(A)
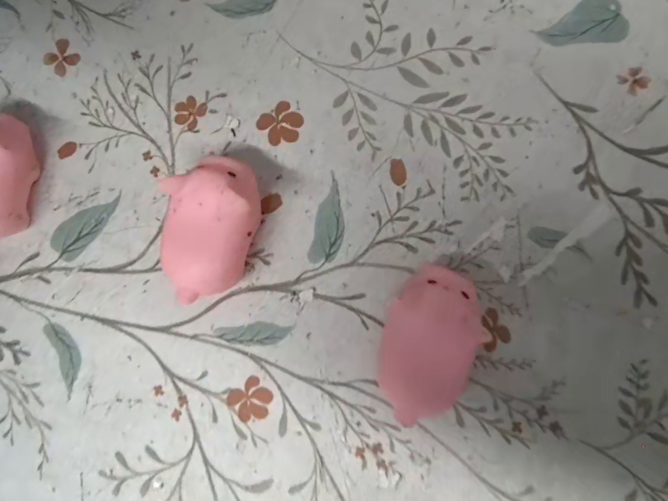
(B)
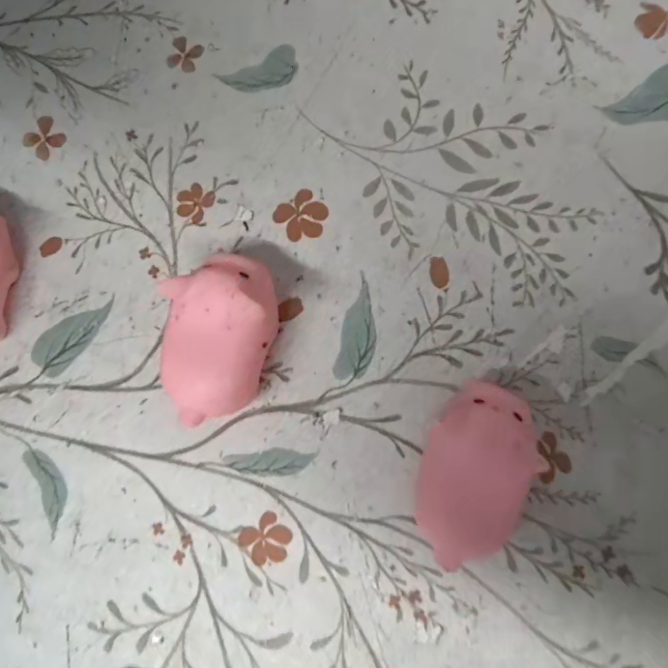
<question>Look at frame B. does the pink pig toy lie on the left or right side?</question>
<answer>right</answer>
